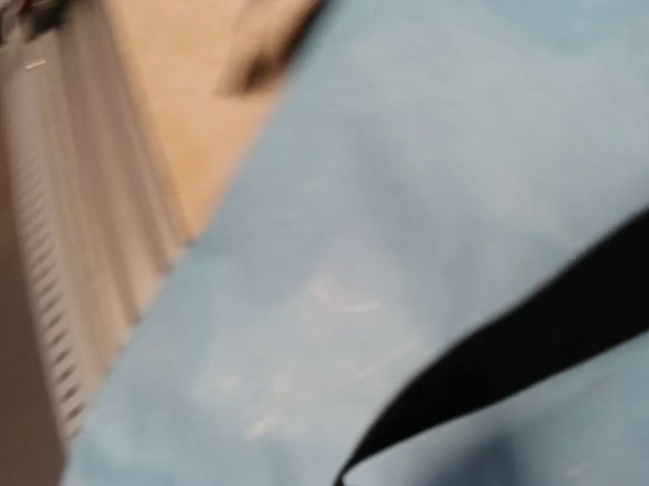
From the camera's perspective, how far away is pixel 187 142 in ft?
0.74

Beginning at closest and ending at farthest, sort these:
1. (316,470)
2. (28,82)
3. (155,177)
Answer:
(316,470), (155,177), (28,82)

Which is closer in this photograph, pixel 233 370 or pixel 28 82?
pixel 233 370

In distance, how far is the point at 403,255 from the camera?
12.0 centimetres

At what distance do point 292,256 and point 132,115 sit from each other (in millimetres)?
164

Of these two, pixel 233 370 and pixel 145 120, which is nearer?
pixel 233 370

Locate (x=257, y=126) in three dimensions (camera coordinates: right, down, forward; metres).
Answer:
(-0.025, -0.046, 0.201)

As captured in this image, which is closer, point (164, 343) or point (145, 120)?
point (164, 343)

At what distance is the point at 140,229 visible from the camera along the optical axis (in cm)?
23.8

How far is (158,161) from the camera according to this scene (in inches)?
9.34

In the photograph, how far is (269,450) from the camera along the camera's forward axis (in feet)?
0.41

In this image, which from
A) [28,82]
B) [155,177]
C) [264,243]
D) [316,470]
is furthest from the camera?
[28,82]

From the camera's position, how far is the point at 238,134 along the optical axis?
20.8 cm

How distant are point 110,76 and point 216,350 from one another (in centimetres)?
20.3

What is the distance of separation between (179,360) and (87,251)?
138 mm

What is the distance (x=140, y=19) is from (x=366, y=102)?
0.646ft

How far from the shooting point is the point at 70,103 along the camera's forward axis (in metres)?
0.30

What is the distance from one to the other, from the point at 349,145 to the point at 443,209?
33 millimetres

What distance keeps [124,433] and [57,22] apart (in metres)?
0.32

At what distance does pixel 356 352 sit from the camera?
0.401 ft

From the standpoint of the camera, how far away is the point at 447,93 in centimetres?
12.3

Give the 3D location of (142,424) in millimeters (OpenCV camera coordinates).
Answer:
(-53, 54, 146)

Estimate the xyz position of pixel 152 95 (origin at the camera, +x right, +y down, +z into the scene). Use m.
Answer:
(-0.084, -0.075, 0.249)
